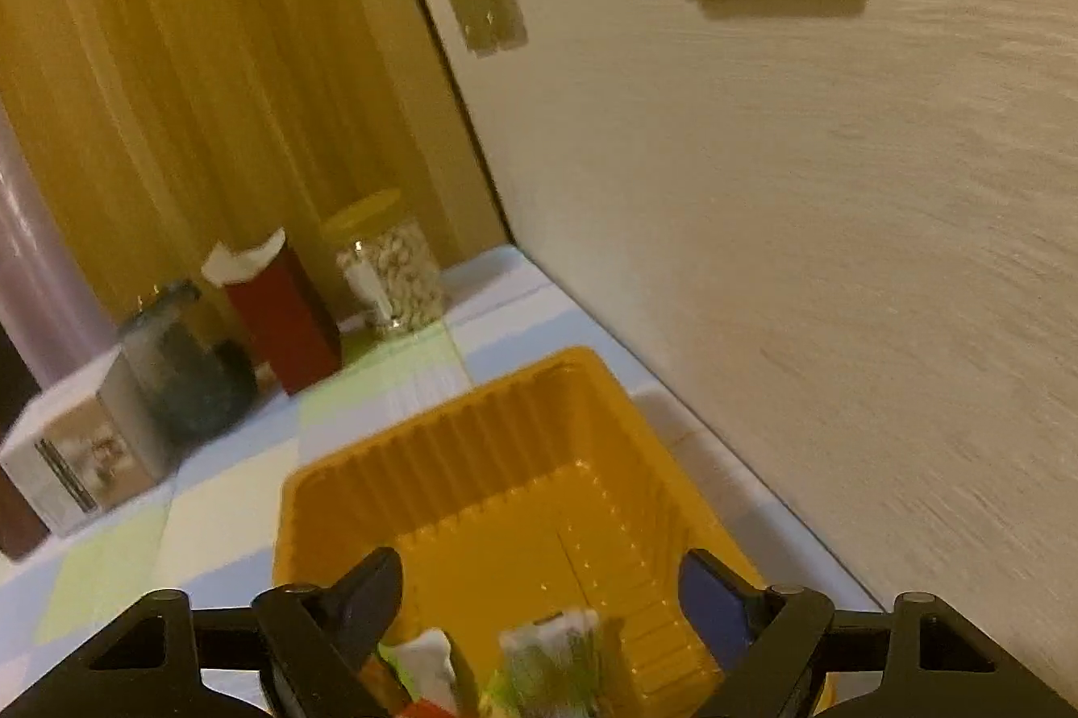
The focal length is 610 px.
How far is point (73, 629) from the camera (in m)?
0.42
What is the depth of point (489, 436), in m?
0.38
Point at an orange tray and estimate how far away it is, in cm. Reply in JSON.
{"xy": [526, 499], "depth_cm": 38.2}
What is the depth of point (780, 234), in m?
0.21
